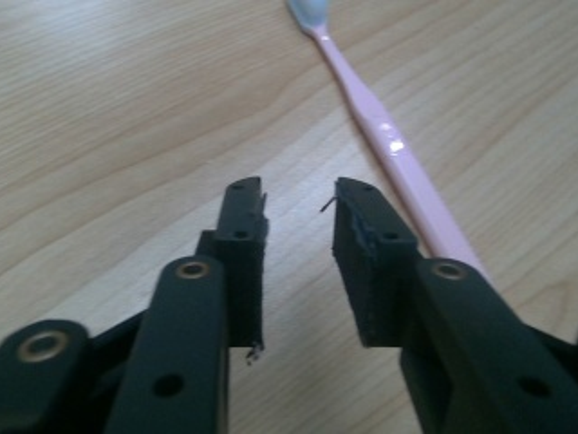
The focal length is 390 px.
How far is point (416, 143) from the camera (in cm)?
16.2
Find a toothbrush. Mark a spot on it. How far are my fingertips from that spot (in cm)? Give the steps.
Where the fingertips would meet: at (309, 224), depth ~ 11.2 cm
Toothbrush: at (383, 136), depth ~ 16.0 cm
Forward = object depth - fingertip depth = 16.0 - 11.2 = 4.8 cm
Right of the fingertips ~ 3.5 cm
Down from the fingertips ~ -3.5 cm
Total distance = sqrt(forward**2 + right**2 + down**2) = sqrt(4.8**2 + 3.5**2 + (-3.5)**2) = 6.9 cm
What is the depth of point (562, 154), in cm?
16.7
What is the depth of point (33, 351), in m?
0.058
